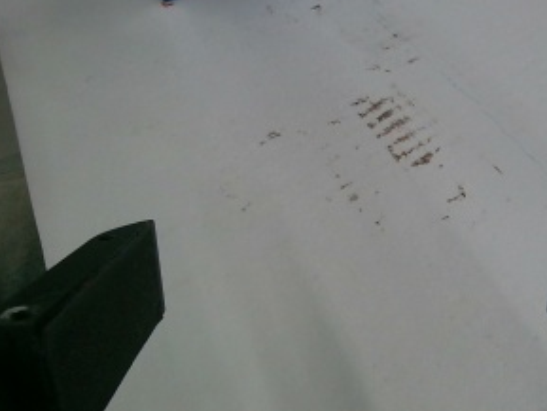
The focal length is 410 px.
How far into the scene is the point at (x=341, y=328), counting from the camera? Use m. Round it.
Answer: 0.21 m
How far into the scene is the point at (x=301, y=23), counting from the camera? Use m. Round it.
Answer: 0.34 m
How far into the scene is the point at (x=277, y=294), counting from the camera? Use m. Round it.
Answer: 0.23 m
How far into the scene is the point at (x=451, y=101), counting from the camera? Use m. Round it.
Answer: 0.28 m
